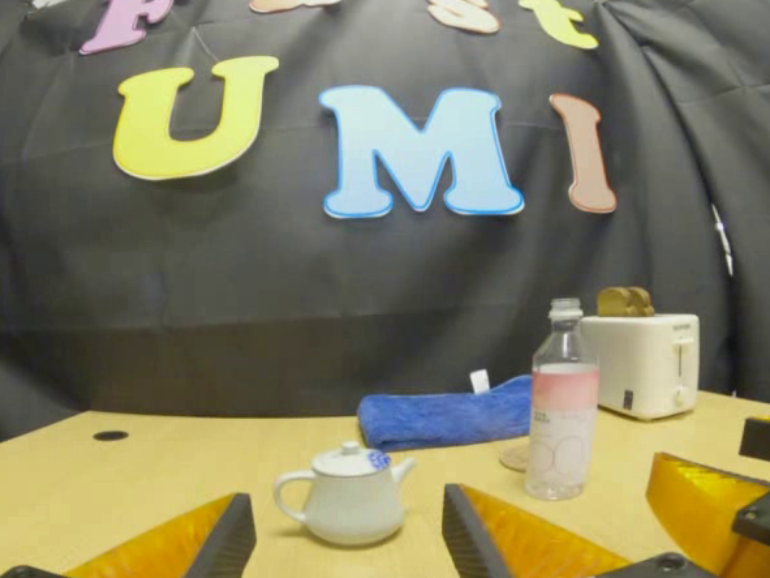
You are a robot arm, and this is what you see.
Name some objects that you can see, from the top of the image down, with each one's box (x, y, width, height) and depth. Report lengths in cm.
- yellow letter U: [112, 56, 167, 124]; 69.5 cm
- blue letter M: [319, 85, 205, 133]; 72.4 cm
- brown letter I: [549, 94, 67, 119]; 73.4 cm
- clear plastic bottle: [525, 299, 73, 201]; 32.0 cm
- white toaster: [581, 314, 117, 105]; 48.9 cm
- blue towel: [358, 374, 174, 79]; 53.6 cm
- white teapot: [272, 441, 142, 104]; 28.2 cm

